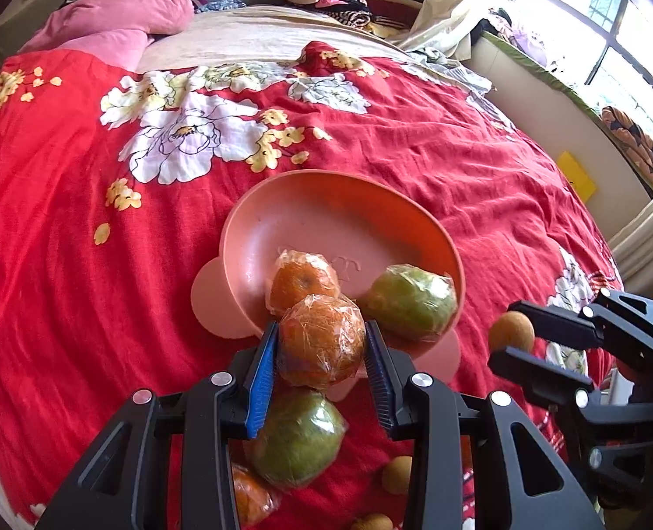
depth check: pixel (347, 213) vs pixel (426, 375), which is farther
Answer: Pixel (347, 213).
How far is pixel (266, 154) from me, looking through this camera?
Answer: 20.5 centimetres.
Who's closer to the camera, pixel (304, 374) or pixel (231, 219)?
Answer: Pixel (304, 374).
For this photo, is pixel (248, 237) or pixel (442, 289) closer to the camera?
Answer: Pixel (442, 289).
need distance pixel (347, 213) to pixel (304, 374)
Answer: 13.0 centimetres.
